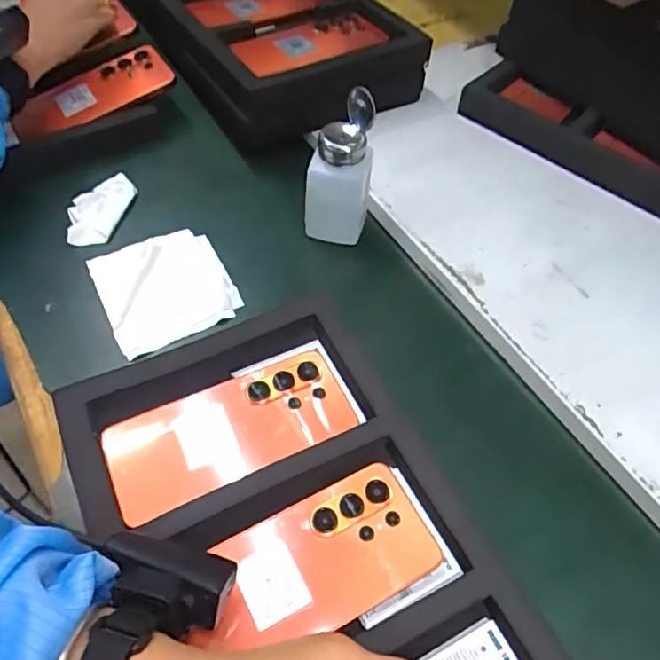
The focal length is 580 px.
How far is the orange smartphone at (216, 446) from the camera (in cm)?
40.7
